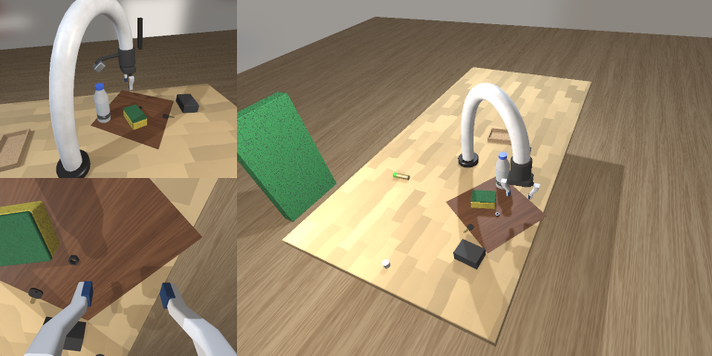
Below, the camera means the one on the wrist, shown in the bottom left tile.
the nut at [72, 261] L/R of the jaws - left
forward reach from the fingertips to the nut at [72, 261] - 3 inches
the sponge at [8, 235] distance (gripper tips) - 5 inches
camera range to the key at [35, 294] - 11 inches
